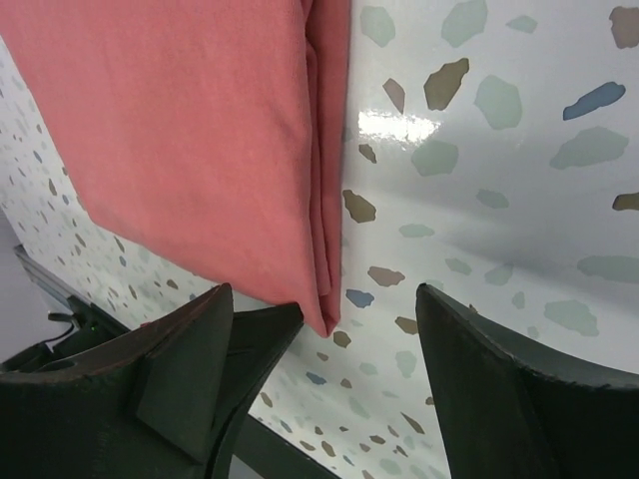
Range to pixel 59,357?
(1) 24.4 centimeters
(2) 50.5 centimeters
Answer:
(2)
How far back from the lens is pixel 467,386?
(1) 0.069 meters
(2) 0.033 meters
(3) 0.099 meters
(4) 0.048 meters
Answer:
(3)
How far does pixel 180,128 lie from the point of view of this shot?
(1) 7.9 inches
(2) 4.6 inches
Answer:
(1)
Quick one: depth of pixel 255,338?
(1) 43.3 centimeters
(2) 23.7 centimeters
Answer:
(2)
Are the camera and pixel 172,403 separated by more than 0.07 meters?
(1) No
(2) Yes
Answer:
(2)
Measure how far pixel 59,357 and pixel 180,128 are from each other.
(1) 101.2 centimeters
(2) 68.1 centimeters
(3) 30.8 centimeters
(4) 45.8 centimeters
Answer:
(4)
